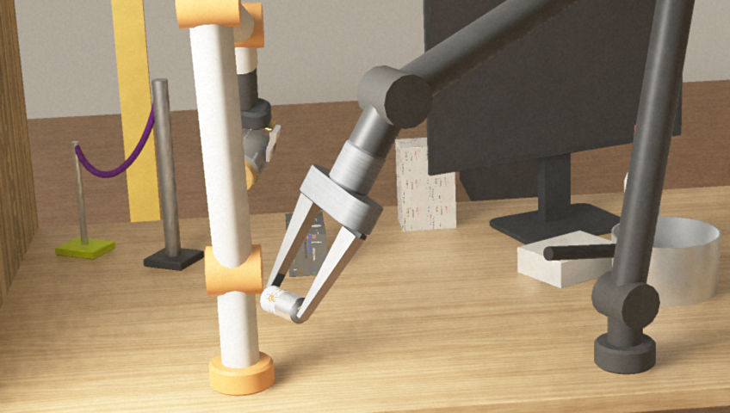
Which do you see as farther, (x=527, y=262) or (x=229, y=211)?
(x=527, y=262)

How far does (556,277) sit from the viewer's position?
2.387m

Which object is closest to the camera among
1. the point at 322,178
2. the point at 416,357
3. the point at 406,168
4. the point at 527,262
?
the point at 322,178

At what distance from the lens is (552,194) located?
2688mm

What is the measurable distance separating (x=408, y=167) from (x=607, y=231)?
1.229 feet

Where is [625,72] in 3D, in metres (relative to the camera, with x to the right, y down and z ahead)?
(0.471, -0.242, 2.679)

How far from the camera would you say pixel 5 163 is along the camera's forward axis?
8.295 ft

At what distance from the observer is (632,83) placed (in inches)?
105.96

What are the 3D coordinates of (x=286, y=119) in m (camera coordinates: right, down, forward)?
(-0.350, -0.388, 6.577)

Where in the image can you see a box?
(423, 189)

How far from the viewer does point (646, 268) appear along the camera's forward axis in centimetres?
202.2

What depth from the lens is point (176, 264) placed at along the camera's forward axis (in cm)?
254.6

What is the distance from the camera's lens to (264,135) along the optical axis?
240.4cm

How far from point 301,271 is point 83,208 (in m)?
0.438

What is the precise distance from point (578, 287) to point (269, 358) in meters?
0.584

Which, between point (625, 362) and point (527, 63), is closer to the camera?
point (625, 362)

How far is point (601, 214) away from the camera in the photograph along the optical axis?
2731 mm

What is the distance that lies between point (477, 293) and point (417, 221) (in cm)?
36.2

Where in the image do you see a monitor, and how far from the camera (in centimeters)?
[543, 103], 262.1 centimeters
